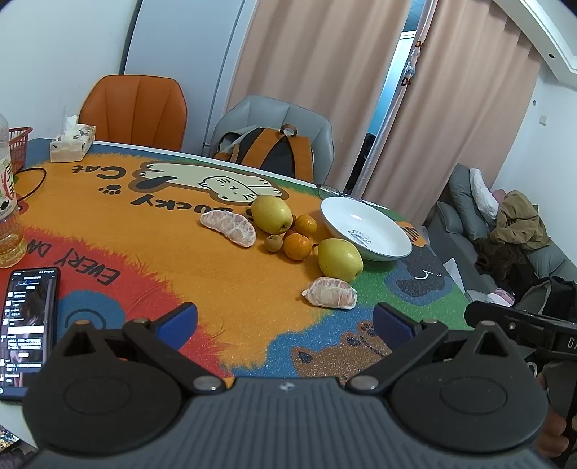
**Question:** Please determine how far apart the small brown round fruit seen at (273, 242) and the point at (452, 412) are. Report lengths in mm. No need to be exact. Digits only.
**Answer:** 364

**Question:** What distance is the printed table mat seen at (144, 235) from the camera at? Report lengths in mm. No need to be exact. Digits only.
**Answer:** 349

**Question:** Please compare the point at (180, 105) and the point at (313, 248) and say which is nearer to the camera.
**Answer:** point at (313, 248)

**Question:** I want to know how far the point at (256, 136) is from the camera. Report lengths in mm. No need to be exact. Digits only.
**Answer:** 917

